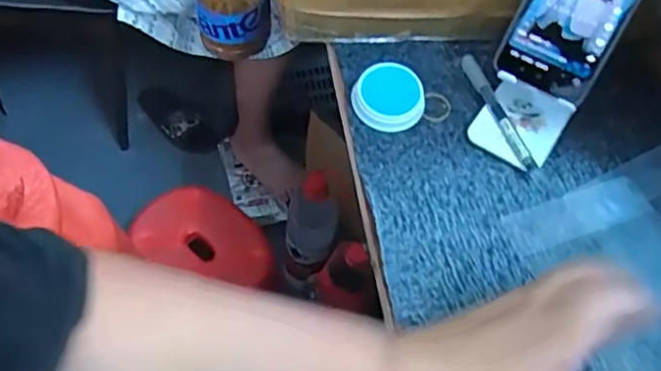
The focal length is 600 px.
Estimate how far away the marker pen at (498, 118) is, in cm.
53.2
